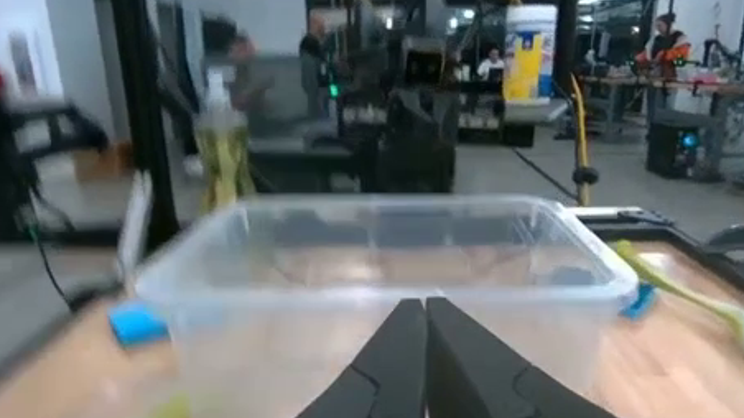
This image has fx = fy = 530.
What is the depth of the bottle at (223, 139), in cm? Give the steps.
True size: about 5.2 cm
Opposite edges: (198, 142), (246, 138)
Apparent size = sqrt((246 - 198)^2 + (142 - 138)^2) = 48 px
Depth = focal length * true size / apparent size = 530 * 5.2 / 48 = 57.4 cm
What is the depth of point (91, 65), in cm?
551.0
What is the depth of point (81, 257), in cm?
76.2
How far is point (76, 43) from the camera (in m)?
5.302
